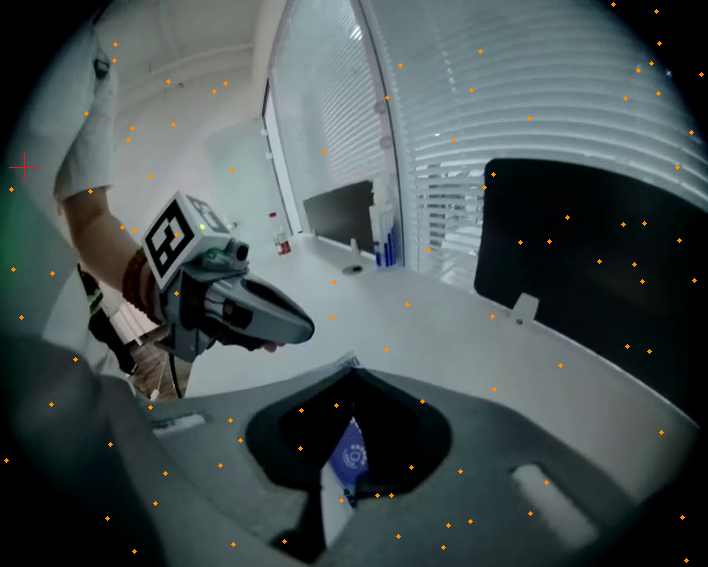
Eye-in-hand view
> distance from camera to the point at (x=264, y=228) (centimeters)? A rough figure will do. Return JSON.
{"estimate_cm": 212}
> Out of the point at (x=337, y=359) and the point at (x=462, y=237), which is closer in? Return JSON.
{"estimate": "point at (x=337, y=359)"}
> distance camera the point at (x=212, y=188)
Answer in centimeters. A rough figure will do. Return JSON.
{"estimate_cm": 165}
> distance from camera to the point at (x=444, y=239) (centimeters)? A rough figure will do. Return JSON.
{"estimate_cm": 35}
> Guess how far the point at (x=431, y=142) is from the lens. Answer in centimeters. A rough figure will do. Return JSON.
{"estimate_cm": 27}
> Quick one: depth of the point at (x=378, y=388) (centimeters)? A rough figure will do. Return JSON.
{"estimate_cm": 8}
